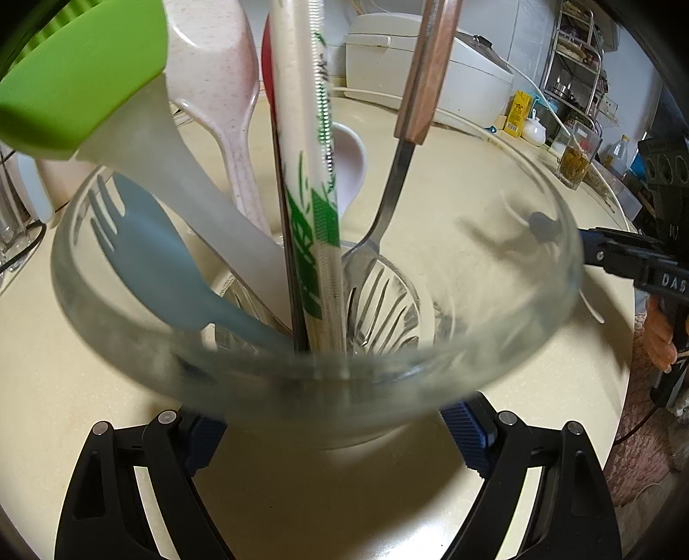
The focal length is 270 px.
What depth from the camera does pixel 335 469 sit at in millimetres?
95

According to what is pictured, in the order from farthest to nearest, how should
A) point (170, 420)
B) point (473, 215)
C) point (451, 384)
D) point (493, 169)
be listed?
point (493, 169) → point (473, 215) → point (451, 384) → point (170, 420)

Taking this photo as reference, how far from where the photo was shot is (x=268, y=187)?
218mm

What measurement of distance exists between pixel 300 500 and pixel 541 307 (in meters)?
0.193

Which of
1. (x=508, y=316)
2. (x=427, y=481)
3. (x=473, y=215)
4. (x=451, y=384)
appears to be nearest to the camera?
(x=427, y=481)

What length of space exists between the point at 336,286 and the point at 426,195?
19.5 centimetres

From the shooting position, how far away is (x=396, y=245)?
0.178 m

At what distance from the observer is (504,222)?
0.213m

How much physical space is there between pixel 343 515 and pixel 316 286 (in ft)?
0.317

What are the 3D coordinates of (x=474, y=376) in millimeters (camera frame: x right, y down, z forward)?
(72, 45, 122)

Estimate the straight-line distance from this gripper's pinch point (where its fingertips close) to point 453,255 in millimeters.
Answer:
112

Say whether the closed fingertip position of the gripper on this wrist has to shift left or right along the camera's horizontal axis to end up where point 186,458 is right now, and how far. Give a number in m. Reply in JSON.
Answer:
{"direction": "left", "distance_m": 0.045}

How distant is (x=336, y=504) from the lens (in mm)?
85

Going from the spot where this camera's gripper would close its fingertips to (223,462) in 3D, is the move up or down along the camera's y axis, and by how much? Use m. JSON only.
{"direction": "down", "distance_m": 0.041}

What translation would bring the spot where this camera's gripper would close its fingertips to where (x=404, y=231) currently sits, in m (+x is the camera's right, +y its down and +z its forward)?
(0.049, -0.080, 0.058)

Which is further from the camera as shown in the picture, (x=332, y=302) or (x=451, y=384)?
(x=451, y=384)

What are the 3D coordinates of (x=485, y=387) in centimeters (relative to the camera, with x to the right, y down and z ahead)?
(7.7, 5.1, 11.7)

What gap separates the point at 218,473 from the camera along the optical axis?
88 mm

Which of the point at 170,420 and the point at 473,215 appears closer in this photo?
the point at 170,420

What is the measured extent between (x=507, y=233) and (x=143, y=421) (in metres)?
0.300

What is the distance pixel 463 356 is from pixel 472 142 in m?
0.412

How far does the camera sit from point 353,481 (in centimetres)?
9.2

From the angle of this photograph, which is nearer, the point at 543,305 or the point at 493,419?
the point at 493,419

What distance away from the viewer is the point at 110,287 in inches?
5.54

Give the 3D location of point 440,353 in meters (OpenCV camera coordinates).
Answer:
(0.053, 0.032, 0.126)

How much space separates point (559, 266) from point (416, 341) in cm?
17.8

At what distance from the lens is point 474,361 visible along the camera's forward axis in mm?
127
